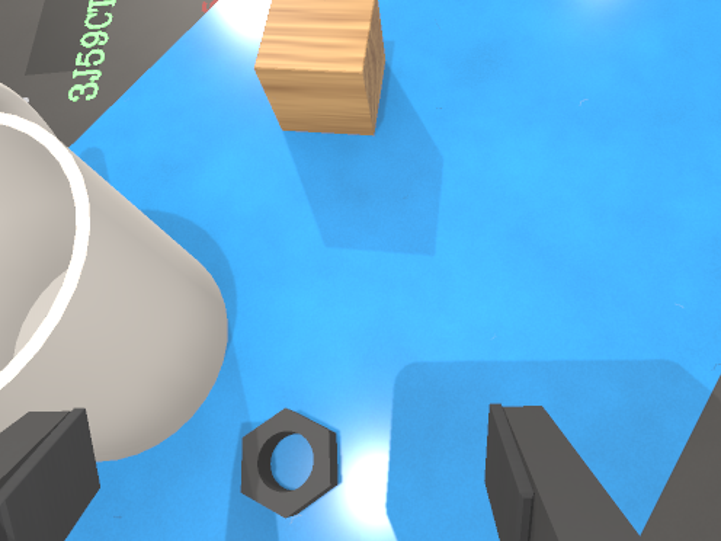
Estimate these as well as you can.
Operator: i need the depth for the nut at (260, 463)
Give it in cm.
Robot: about 16.5 cm
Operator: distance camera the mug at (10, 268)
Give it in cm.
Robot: about 18.4 cm
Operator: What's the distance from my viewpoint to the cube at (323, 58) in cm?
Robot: about 17.9 cm
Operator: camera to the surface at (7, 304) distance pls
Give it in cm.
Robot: about 18.9 cm
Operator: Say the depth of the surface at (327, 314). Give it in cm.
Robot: about 18.8 cm
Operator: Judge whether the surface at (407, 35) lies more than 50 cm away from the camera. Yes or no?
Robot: no
